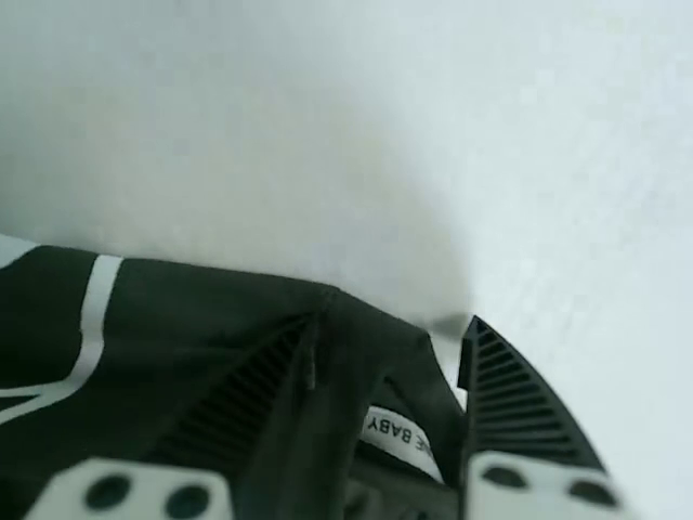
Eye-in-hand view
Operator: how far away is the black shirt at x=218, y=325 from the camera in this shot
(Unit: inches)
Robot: approximately 5.1in
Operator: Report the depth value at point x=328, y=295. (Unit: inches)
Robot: approximately 5.0in
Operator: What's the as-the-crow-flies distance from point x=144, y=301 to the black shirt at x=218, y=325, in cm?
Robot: approximately 1.9cm
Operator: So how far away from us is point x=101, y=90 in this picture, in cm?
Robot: approximately 11.0cm
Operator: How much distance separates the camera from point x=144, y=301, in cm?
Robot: approximately 12.6cm
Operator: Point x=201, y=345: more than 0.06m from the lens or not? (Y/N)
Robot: Y
